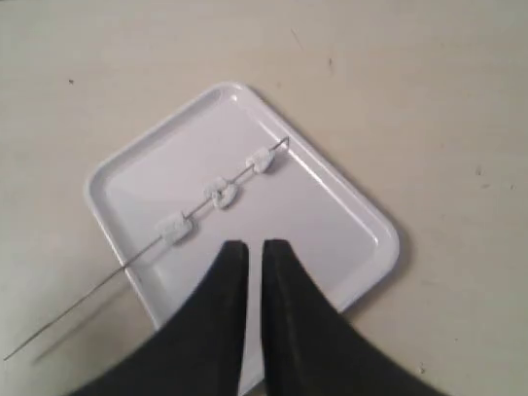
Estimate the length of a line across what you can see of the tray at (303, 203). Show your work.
Physical size ≈ 19.4 cm
Opposite edges: (144, 303), (319, 155)
Apparent size = √((319 - 144)² + (303 - 155)²) = 229 px
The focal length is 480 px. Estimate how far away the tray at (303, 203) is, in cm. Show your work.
Depth = focal length × physical size / apparent size = 480 × 19.4 / 229 = 40.7 cm
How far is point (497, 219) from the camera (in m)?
0.369
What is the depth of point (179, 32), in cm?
59.0
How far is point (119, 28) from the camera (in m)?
0.623
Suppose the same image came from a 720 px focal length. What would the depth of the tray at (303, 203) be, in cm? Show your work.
Depth = focal length × physical size / apparent size = 720 × 19.4 / 229 = 61.0 cm
